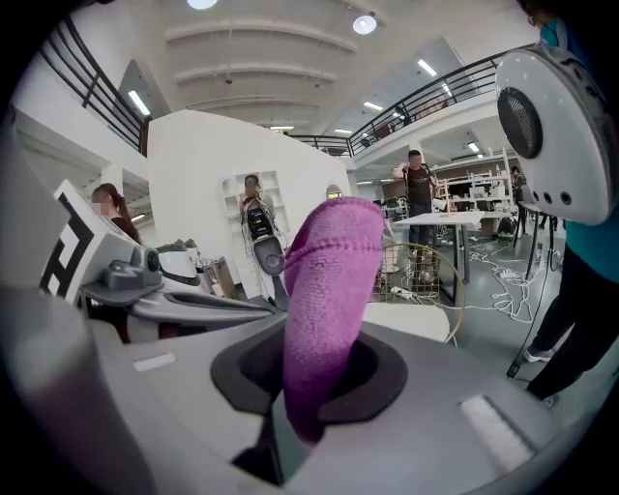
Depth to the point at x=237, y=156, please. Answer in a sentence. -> It's roughly 2.06 m from the lens.
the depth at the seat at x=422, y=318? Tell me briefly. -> Somewhere near 0.51 m.
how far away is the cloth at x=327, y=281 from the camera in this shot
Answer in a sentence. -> I'd say 0.06 m.
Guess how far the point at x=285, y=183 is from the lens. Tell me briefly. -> Depth: 2.48 m.
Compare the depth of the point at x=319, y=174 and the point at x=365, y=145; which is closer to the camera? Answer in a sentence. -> The point at x=319, y=174 is in front.
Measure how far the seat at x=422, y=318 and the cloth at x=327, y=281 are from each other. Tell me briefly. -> About 0.72 m, straight-line.
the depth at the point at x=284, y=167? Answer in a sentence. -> The camera is 2.45 m from the point at x=284, y=167.
